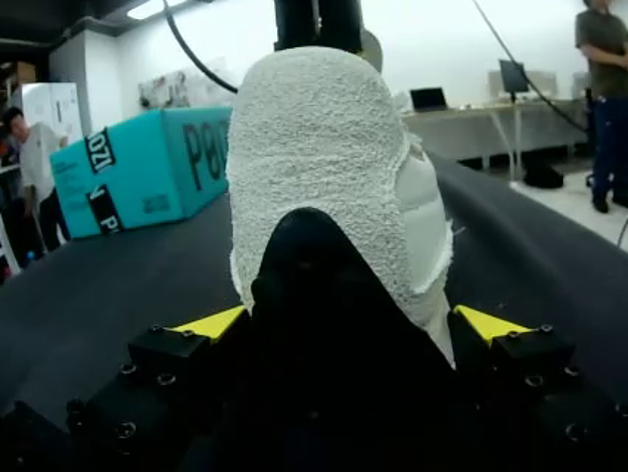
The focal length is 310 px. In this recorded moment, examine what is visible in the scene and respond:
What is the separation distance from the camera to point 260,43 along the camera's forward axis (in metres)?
2.75

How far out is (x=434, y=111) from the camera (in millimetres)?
2408

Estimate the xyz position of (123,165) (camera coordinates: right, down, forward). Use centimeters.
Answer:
(-28.2, -9.1, 38.5)

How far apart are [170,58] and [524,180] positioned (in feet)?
13.07

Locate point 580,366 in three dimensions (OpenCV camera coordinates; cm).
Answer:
(10.2, 5.7, 8.2)

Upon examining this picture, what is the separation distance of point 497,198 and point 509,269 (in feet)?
0.44

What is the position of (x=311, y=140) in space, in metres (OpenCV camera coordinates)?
(-0.001, -0.025, 0.081)

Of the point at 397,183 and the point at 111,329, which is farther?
the point at 111,329

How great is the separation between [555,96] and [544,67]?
39.2 cm

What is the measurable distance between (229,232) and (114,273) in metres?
0.14

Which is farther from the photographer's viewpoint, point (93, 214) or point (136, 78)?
point (136, 78)

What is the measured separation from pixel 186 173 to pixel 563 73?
14.064ft

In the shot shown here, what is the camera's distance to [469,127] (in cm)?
292.4

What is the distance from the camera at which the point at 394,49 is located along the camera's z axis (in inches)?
105.47

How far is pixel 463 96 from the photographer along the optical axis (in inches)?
109.98

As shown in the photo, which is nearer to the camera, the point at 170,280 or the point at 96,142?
the point at 170,280

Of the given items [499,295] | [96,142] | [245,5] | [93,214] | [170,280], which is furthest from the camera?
[245,5]

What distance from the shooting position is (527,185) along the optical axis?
7.742ft

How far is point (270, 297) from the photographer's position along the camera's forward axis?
0.267 feet

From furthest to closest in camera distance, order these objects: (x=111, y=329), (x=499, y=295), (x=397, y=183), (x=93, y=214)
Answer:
(x=93, y=214) → (x=111, y=329) → (x=499, y=295) → (x=397, y=183)

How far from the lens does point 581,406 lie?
0.04 meters

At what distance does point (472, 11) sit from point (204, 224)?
3653mm

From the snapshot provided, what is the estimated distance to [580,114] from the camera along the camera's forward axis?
8.266 feet
